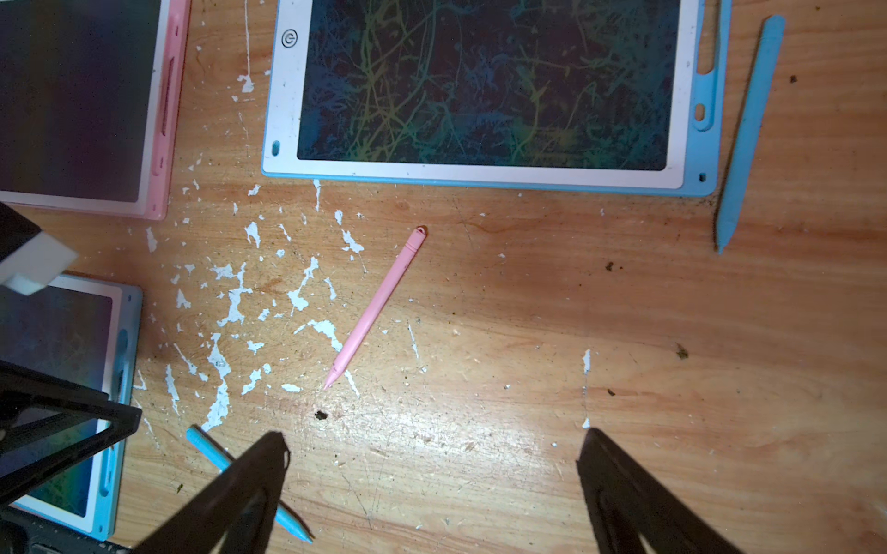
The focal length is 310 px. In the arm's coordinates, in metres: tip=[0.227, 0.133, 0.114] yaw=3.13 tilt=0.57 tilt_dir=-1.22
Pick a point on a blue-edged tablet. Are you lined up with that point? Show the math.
Blue-edged tablet: pixel (479, 87)
Spot straight below the gripper: (472, 371)
Error right in the image ~ 0.006 m
Error up in the image ~ 0.166 m
Image right, in the arm's axes = (cos(yaw), sin(yaw)) = (cos(3.13), sin(3.13)) = (-1.000, 0.012)
Image up, in the arm's axes = (-sin(yaw), cos(yaw)) = (-0.012, -1.000)
Move = error right * image right + error up * image up = 0.006 * (-1.000, 0.012) + 0.166 * (-0.012, -1.000) = (-0.008, -0.166) m
New position = tip + move = (0.227, 0.133) + (-0.008, -0.166) = (0.219, -0.033) m
Length of the move = sqrt((-0.008)**2 + (-0.166)**2) = 0.166 m
Lined up (within 0.02 m)? 0.166 >= 0.02, so no
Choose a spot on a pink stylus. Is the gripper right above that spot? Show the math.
Pink stylus: pixel (374, 310)
Spot straight below the gripper: (472, 371)
Error right in the image ~ -0.063 m
Error up in the image ~ 0.034 m
Image right, in the arm's axes = (cos(yaw), sin(yaw)) = (cos(3.13), sin(3.13)) = (-1.000, 0.012)
Image up, in the arm's axes = (-sin(yaw), cos(yaw)) = (-0.012, -1.000)
Move = error right * image right + error up * image up = -0.063 * (-1.000, 0.012) + 0.034 * (-0.012, -1.000) = (0.063, -0.035) m
New position = tip + move = (0.227, 0.133) + (0.063, -0.035) = (0.290, 0.098) m
Length of the move = sqrt(0.063**2 + (-0.035)**2) = 0.072 m
Lined up (within 0.02 m)? 0.072 >= 0.02, so no
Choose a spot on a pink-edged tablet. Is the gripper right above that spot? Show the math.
Pink-edged tablet: pixel (72, 96)
Spot straight below the gripper: (472, 371)
Error right in the image ~ -0.351 m
Error up in the image ~ 0.204 m
Image right, in the arm's axes = (cos(yaw), sin(yaw)) = (cos(3.13), sin(3.13)) = (-1.000, 0.012)
Image up, in the arm's axes = (-sin(yaw), cos(yaw)) = (-0.012, -1.000)
Move = error right * image right + error up * image up = -0.351 * (-1.000, 0.012) + 0.204 * (-0.012, -1.000) = (0.349, -0.208) m
New position = tip + move = (0.227, 0.133) + (0.349, -0.208) = (0.576, -0.075) m
Length of the move = sqrt(0.349**2 + (-0.208)**2) = 0.406 m
Lined up (within 0.02 m)? 0.406 >= 0.02, so no
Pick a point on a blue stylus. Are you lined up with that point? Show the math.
Blue stylus: pixel (206, 443)
Spot straight below the gripper: (472, 371)
Error right in the image ~ -0.196 m
Error up in the image ~ -0.060 m
Image right, in the arm's axes = (cos(yaw), sin(yaw)) = (cos(3.13), sin(3.13)) = (-1.000, 0.012)
Image up, in the arm's axes = (-sin(yaw), cos(yaw)) = (-0.012, -1.000)
Move = error right * image right + error up * image up = -0.196 * (-1.000, 0.012) + (-0.060) * (-0.012, -1.000) = (0.197, 0.058) m
New position = tip + move = (0.227, 0.133) + (0.197, 0.058) = (0.424, 0.191) m
Length of the move = sqrt(0.197**2 + 0.058**2) = 0.205 m
Lined up (within 0.02 m)? 0.205 >= 0.02, so no
